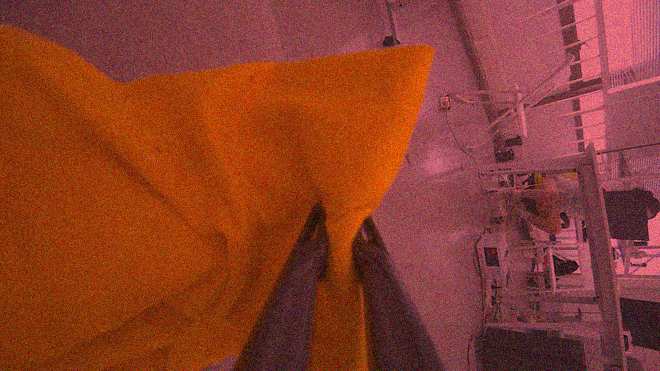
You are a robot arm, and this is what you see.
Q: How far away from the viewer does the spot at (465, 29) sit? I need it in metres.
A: 2.59 metres
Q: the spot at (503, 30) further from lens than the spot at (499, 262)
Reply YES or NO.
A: YES
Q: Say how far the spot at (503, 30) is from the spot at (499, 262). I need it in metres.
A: 2.31 metres
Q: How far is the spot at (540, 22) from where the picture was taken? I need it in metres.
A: 2.40 metres
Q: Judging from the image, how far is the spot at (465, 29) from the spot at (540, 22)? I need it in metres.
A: 0.69 metres
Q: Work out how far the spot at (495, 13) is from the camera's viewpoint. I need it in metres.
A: 2.46 metres
